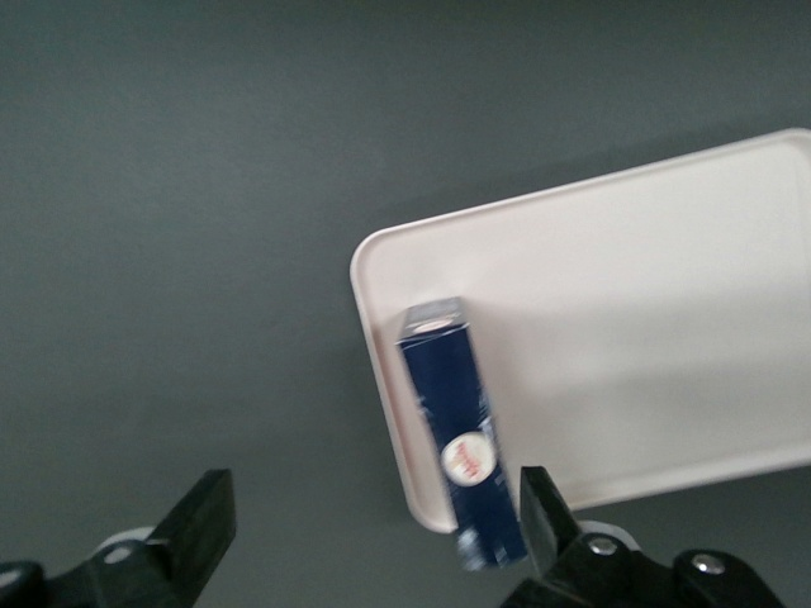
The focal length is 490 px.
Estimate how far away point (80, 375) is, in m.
0.42
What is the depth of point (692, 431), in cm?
40.5
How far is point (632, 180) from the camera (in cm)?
37.6
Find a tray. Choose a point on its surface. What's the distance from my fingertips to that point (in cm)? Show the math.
Where the fingertips would meet: pixel (372, 468), depth ~ 16.3 cm
Tray: pixel (638, 298), depth ~ 38.8 cm
Ahead = object depth - fingertip depth = 38.8 - 16.3 = 22.5 cm
Right of the fingertips ~ 19.4 cm
Down from the fingertips ~ -6.2 cm
Total distance = sqrt(ahead**2 + right**2 + down**2) = sqrt(22.5**2 + 19.4**2 + (-6.2)**2) = 30.3 cm
